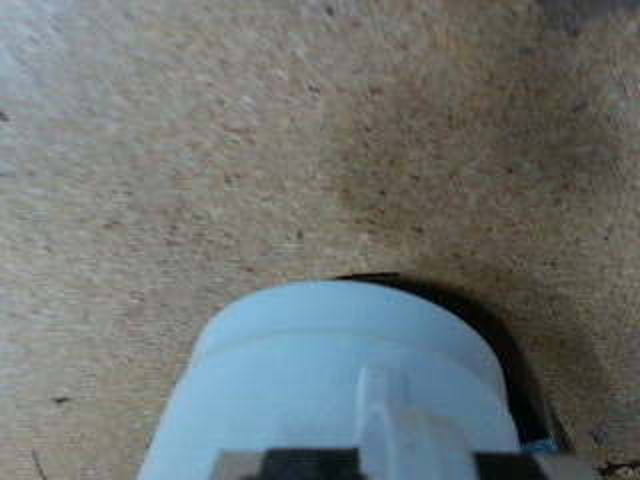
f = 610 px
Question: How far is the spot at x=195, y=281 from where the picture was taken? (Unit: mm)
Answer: Depth: 236 millimetres.

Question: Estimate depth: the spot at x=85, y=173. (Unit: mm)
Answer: The depth is 209 millimetres.

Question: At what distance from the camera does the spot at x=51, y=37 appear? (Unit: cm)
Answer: I'd estimate 18.1 centimetres.

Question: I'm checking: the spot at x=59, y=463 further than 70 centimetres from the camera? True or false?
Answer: False.

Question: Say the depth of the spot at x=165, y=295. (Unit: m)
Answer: The spot at x=165, y=295 sits about 0.241 metres away.

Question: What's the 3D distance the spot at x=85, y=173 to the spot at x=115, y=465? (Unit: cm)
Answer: About 18.2 centimetres apart.

